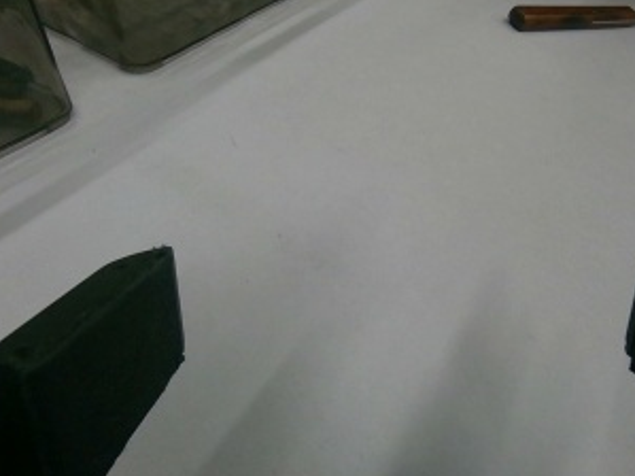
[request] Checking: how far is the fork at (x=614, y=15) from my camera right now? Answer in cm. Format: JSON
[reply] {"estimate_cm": 28.8}
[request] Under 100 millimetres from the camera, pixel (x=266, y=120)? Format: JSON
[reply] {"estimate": false}
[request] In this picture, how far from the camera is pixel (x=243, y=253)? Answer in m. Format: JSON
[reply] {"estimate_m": 0.157}
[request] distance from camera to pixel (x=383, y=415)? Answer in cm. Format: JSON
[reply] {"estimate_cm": 12.7}
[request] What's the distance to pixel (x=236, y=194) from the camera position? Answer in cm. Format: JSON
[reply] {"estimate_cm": 17.3}
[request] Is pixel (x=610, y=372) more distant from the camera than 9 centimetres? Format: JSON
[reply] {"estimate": true}
